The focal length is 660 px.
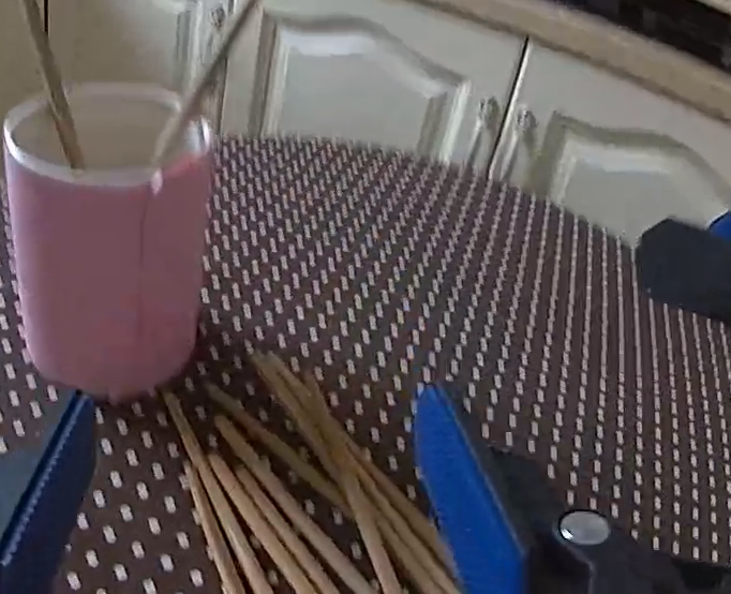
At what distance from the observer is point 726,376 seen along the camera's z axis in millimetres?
380

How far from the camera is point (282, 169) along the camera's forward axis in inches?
17.64

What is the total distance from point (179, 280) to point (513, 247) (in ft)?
0.835

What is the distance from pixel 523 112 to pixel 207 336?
57.0 cm

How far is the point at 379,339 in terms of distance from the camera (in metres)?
0.340

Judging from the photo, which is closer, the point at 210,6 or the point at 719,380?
the point at 719,380

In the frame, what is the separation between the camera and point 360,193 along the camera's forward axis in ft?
1.469

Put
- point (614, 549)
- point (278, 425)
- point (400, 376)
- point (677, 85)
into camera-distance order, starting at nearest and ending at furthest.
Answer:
point (614, 549)
point (278, 425)
point (400, 376)
point (677, 85)

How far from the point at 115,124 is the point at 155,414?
126 mm

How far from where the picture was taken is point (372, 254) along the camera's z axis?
0.396 metres

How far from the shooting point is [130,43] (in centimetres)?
95.6

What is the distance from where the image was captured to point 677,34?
78.4 centimetres

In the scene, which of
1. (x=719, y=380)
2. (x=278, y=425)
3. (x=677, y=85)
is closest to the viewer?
(x=278, y=425)

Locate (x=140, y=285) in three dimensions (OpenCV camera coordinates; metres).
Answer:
(-0.083, -0.004, 0.237)

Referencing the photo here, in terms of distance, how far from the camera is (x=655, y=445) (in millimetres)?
322

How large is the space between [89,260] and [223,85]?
2.527 feet

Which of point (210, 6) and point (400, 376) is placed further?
point (210, 6)

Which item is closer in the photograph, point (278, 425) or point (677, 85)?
point (278, 425)

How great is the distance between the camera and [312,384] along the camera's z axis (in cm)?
30.4

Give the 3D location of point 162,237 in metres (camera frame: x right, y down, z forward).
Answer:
(-0.073, -0.021, 0.229)

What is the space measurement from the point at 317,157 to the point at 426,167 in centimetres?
8.4

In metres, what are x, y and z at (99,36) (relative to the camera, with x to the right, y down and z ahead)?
(-0.436, -0.432, 0.976)

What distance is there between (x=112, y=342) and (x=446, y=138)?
2.124ft
